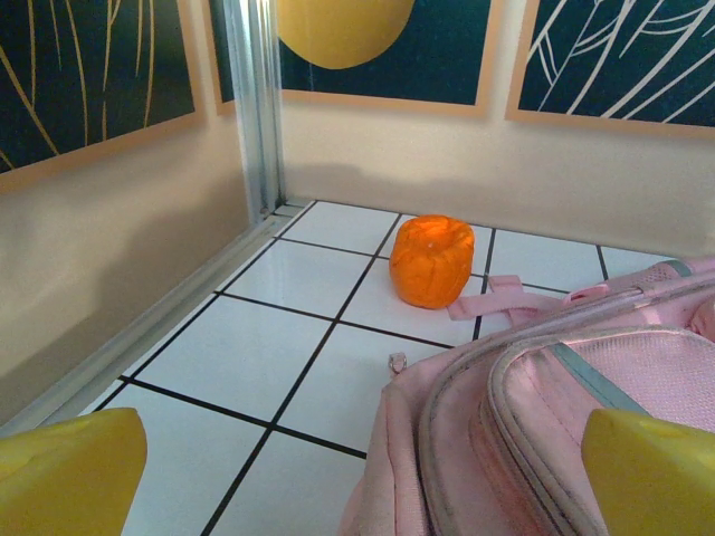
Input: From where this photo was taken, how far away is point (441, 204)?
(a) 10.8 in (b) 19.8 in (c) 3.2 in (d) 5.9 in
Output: (b)
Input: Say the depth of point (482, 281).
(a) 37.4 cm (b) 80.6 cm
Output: (a)
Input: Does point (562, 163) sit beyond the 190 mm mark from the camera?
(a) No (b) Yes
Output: (b)
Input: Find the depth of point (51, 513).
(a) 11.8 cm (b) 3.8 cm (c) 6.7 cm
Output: (c)
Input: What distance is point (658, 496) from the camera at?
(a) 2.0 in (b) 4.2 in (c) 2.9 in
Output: (c)
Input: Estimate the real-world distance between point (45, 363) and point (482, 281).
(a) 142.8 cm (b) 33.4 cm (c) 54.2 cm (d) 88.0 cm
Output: (b)
